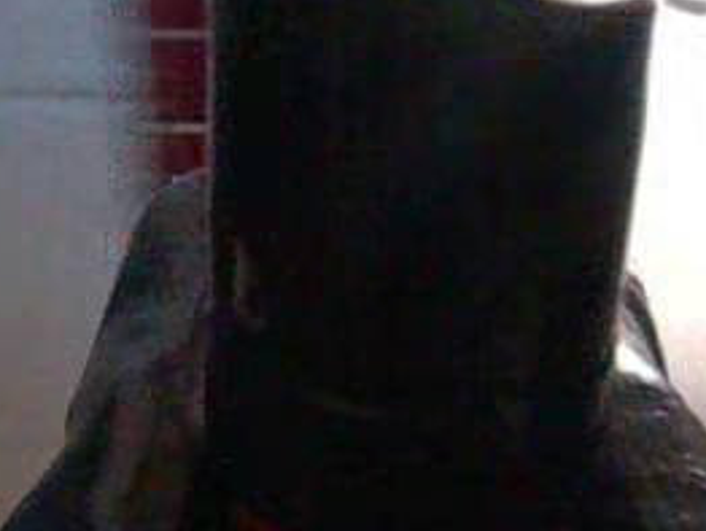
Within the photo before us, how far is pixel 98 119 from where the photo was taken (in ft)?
1.878

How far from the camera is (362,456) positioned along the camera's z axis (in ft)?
0.198

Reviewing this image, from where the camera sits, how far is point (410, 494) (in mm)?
61

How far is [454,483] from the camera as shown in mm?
61

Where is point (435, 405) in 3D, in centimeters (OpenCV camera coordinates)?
(0.4, 0.7, 5.9)

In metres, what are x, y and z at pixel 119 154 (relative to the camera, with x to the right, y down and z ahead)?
(-0.124, -0.058, 0.576)

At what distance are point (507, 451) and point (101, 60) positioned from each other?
52.7 centimetres

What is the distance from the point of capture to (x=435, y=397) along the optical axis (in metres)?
0.059

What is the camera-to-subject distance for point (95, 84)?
56.4 cm

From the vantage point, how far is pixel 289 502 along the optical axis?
63 millimetres

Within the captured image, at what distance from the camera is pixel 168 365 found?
0.072 meters

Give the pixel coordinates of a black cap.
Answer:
(424,60)
